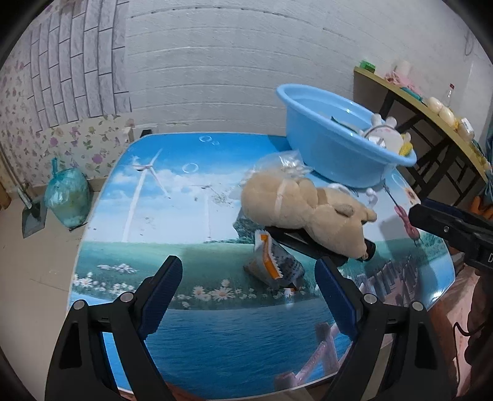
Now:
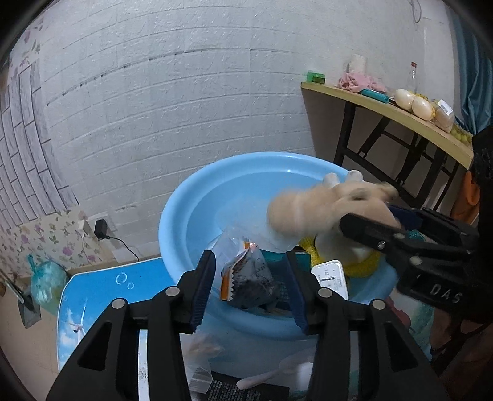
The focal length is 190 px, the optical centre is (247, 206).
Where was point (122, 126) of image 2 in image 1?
[202, 52]
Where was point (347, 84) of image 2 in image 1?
[392, 79]
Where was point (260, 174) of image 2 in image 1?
[327, 104]
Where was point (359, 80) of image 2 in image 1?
[402, 79]
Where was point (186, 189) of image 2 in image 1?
[287, 88]
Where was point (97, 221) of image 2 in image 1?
[144, 131]
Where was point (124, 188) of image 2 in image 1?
[183, 105]
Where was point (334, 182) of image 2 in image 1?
[376, 119]
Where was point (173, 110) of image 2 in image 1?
[250, 53]
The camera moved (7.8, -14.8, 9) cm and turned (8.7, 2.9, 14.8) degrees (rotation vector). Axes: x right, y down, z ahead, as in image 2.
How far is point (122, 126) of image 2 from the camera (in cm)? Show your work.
Same point in image 1: (202, 52)
Lens distortion: too large to triangulate
Depth by eye ≈ 44.3 cm
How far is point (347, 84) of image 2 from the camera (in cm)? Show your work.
Same point in image 1: (392, 79)
Lens distortion: too large to triangulate
Depth by eye ≈ 48.0 cm
